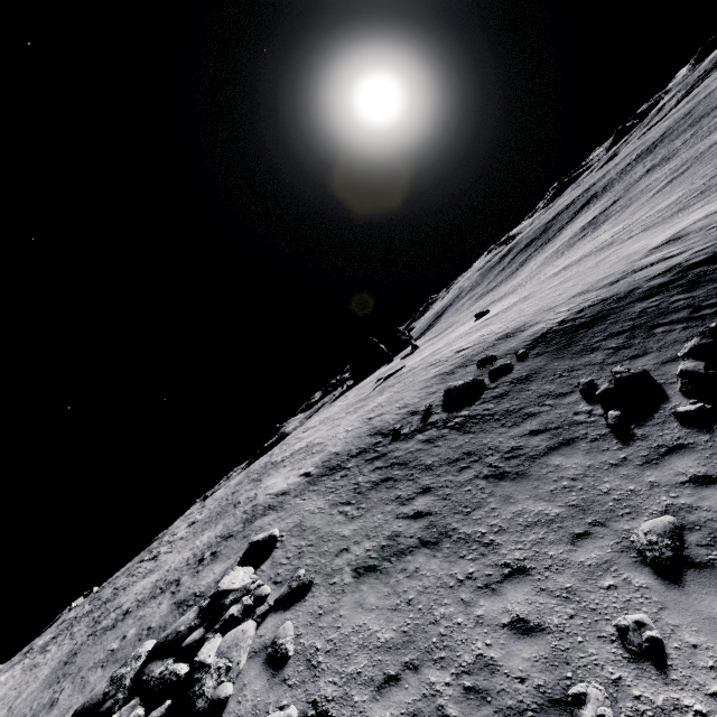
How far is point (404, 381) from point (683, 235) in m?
16.9

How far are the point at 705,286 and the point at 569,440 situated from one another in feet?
28.5

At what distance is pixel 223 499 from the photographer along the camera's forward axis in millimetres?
27031

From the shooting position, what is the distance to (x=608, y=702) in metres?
4.35

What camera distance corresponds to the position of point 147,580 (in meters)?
18.5

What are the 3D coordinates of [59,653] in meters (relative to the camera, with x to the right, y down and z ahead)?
(-13.43, 13.28, 16.12)

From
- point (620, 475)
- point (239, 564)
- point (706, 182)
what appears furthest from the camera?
point (706, 182)

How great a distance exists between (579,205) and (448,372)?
75.0 meters

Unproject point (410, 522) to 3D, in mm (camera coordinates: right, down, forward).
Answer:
(1409, 4439, 9695)

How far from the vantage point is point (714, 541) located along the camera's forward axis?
542 cm

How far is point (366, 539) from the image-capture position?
10031mm

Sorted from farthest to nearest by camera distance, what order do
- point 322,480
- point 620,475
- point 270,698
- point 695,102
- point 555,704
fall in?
point 695,102 > point 322,480 > point 620,475 > point 270,698 > point 555,704

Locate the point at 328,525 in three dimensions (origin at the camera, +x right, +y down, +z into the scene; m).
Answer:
(-0.97, 5.49, 11.75)

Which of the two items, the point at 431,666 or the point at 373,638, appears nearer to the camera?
the point at 431,666

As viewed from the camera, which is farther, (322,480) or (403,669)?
(322,480)

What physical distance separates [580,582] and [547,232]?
88829 mm

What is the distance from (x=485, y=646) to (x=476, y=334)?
21.8 metres

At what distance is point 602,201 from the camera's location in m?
60.7

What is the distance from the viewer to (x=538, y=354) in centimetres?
1537

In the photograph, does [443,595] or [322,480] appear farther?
[322,480]

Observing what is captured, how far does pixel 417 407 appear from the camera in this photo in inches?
709

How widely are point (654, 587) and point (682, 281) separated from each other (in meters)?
13.3

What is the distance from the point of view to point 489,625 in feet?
19.7
